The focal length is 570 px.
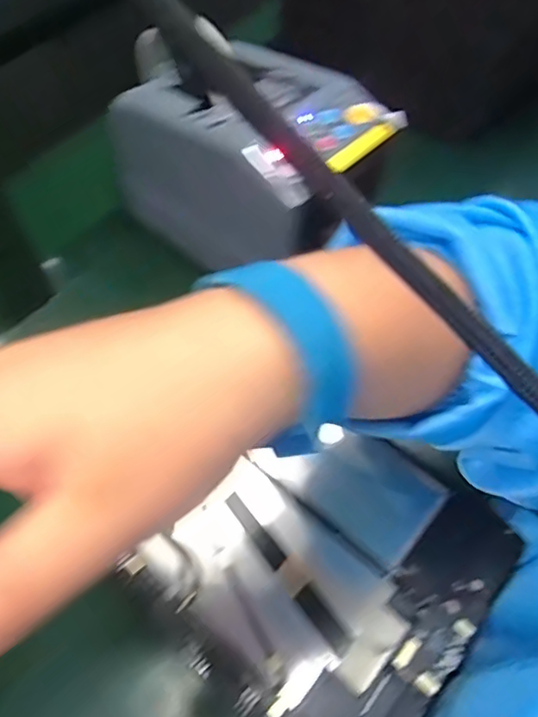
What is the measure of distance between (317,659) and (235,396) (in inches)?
7.12

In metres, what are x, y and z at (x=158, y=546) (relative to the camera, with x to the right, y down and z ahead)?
(-0.056, 0.095, 0.289)

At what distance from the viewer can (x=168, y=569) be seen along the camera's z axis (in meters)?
0.283

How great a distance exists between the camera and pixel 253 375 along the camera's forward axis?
5.53 inches

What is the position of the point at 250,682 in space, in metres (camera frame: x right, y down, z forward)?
(-0.008, 0.145, 0.255)

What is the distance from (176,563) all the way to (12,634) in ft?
0.539

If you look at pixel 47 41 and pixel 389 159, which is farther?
pixel 47 41

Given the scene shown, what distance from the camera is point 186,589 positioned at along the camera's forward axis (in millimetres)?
275

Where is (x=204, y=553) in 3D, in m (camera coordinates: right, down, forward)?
(-0.032, 0.099, 0.288)

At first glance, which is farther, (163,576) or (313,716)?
(163,576)

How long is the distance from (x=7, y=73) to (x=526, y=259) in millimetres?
1452

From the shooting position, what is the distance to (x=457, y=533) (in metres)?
0.289

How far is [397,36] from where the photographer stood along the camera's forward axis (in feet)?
1.763

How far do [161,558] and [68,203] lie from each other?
1.222 metres

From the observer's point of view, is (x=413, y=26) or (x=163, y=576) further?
(x=413, y=26)

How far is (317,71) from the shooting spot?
391mm

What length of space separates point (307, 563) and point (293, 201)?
0.671 feet

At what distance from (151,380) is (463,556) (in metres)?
0.216

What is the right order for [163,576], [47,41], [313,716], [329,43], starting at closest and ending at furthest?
[313,716] < [163,576] < [329,43] < [47,41]

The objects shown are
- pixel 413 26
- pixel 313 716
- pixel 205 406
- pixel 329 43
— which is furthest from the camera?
pixel 329 43

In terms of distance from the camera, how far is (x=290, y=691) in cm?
25.2

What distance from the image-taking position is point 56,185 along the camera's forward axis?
4.470 ft

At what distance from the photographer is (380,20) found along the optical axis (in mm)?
540
